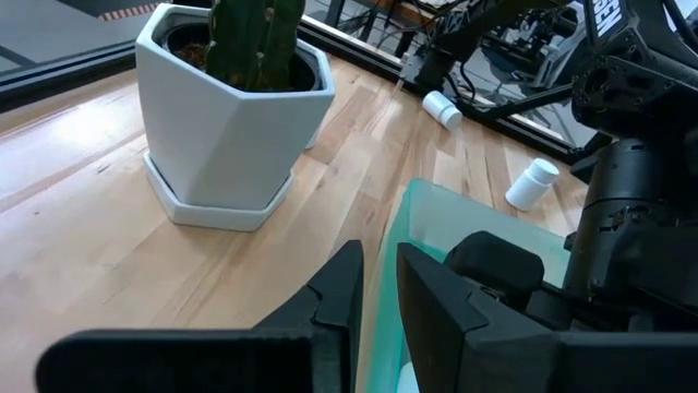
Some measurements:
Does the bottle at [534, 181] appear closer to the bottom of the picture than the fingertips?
No.
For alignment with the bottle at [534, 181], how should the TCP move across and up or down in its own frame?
It's 237 mm to the right and 84 mm down.
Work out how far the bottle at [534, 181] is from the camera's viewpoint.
Around 476 mm.
